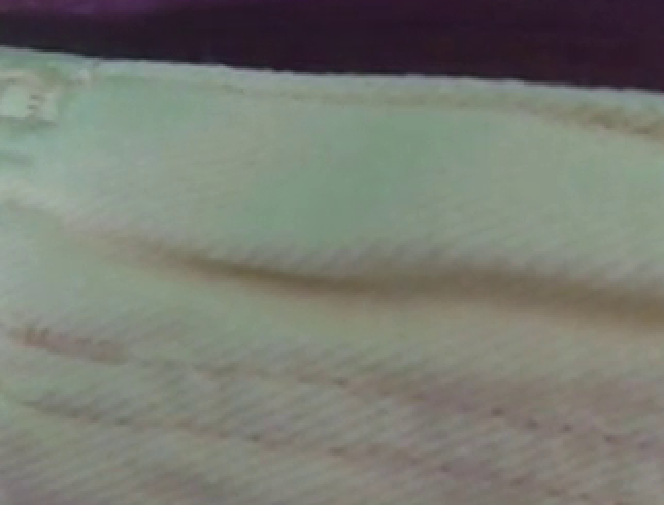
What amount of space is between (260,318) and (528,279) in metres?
0.03

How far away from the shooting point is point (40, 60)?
0.334ft

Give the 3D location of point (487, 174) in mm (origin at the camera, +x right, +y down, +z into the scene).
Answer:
(16, -8, 88)

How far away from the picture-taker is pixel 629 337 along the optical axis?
0.09m

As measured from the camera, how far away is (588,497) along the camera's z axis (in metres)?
0.08

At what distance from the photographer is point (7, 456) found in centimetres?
9.4

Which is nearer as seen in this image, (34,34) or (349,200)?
(349,200)

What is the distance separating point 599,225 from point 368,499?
1.44 inches

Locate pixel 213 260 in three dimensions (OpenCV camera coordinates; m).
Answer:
(-0.012, 0.001, 0.091)

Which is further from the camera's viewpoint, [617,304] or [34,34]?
[34,34]

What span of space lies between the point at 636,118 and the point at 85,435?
70mm

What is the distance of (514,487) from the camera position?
0.278 ft

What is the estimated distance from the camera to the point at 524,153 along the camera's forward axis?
0.09m

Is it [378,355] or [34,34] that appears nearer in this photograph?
[378,355]

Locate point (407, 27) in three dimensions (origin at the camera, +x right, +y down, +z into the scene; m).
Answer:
(0.009, -0.026, 0.099)

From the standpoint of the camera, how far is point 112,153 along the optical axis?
0.09 m

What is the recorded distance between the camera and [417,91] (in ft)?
0.31

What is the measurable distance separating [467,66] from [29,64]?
52mm

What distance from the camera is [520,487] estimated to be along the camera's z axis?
85 millimetres

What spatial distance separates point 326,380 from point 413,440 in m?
0.01

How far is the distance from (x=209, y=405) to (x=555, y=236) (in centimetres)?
4.0
